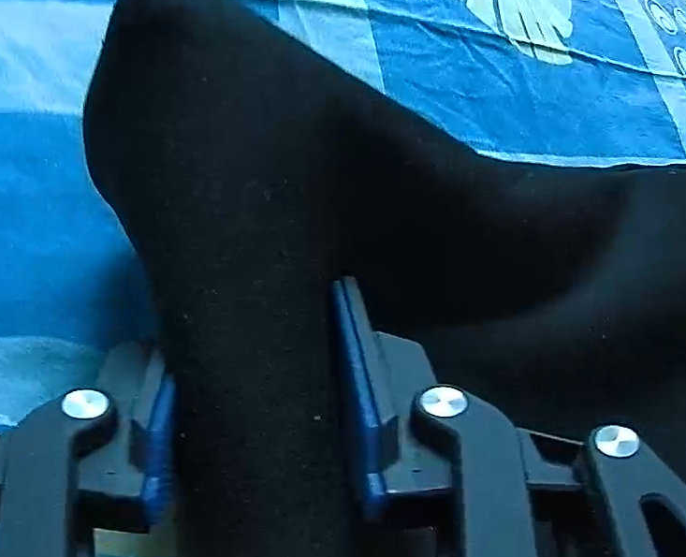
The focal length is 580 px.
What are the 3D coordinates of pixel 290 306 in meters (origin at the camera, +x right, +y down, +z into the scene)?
(-0.010, 0.005, 0.110)

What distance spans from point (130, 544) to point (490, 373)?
101 millimetres

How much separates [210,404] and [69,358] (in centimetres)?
5.5

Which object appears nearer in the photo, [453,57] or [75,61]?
[75,61]

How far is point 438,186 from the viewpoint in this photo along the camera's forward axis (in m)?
0.139

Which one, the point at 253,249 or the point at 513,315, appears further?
the point at 513,315

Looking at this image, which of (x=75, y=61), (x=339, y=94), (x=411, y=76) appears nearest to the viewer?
(x=339, y=94)

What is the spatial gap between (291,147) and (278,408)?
0.054 meters

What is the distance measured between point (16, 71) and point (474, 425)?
0.156 meters

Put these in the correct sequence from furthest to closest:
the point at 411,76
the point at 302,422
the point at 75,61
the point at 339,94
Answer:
the point at 411,76 > the point at 75,61 > the point at 339,94 > the point at 302,422

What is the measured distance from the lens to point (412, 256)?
141mm

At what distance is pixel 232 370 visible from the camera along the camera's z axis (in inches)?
3.99

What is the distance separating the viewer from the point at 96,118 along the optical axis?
0.380 ft

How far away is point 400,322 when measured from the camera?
147 mm

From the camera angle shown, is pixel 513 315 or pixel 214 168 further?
pixel 513 315

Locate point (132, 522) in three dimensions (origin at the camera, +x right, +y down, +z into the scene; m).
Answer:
(-0.027, 0.035, 0.071)

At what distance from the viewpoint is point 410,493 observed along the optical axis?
0.074 metres

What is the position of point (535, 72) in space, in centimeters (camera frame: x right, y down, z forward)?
(9.6, -9.4, 25.5)

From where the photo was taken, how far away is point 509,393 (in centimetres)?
15.1

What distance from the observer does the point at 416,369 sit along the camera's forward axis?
96 mm

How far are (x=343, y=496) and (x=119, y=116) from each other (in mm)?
89

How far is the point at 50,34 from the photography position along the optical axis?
15.2 cm
